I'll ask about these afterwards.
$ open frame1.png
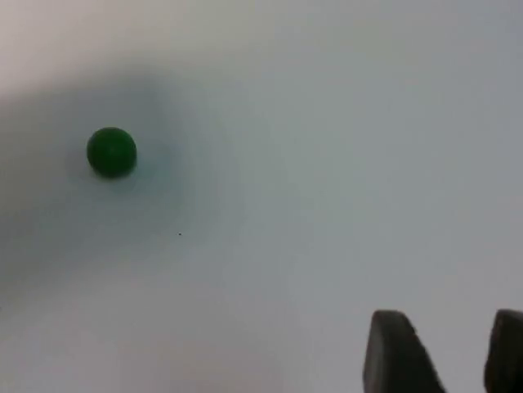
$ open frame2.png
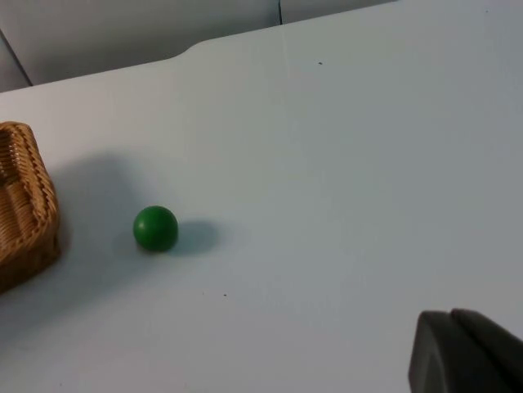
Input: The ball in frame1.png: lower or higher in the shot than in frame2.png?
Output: Higher
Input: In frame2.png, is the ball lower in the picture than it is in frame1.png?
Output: Yes
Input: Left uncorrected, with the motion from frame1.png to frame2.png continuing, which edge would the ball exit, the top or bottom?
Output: Bottom
